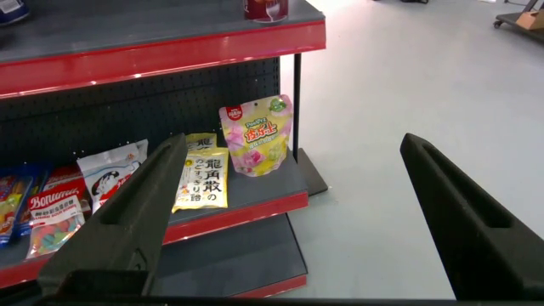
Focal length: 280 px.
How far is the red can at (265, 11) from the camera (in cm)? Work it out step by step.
Actual size ≈ 6.0 cm
Edge pixels: (245, 11), (287, 11)
Size in pixels = 287 − 245 = 42 px
Distance = focal length × actual size ÷ size in pixels = 280 × 6.0 ÷ 42 = 40.0 cm
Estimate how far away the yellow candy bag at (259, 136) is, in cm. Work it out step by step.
Actual size ≈ 15.8 cm
Edge pixels: (227, 144), (290, 130)
Size in pixels = √((290 − 227)² + (144 − 130)²) = 65 px
Distance = focal length × actual size ÷ size in pixels = 280 × 15.8 ÷ 65 = 68.1 cm
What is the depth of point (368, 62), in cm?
229.7
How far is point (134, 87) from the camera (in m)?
0.737
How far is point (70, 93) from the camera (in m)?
0.692
